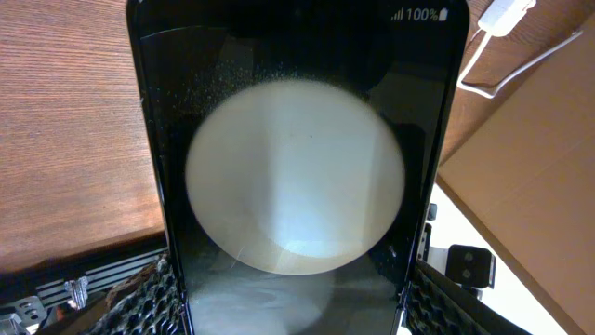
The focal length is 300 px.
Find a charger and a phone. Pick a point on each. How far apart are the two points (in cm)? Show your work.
Charger: pixel (495, 23), depth ≈ 39.4 cm
Phone: pixel (378, 47), depth ≈ 6.3 cm
Difference across the image ≈ 29.4 cm
Depth difference = 39.4 − 6.3 = 33.1 cm
Total distance = √(difference across the image² + depth difference²) = √(29.4² + 33.1²) = 44.3 cm
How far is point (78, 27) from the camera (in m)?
0.179
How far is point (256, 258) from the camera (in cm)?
8.3
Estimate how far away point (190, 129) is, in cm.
6.9
